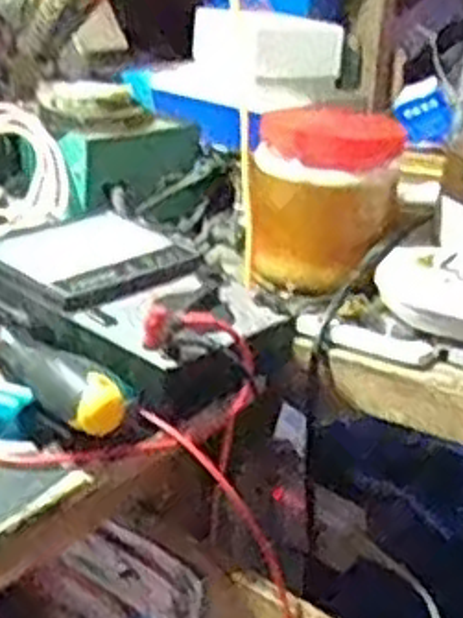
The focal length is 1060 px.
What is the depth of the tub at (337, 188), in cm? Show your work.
Opposite edges: (327, 105), (327, 293)
Real size ≈ 12.3 cm
Size in the image = 293 - 105 = 188 px
Depth = focal length × real size / size in the image = 1060 × 12.3 / 188 = 69.4 cm
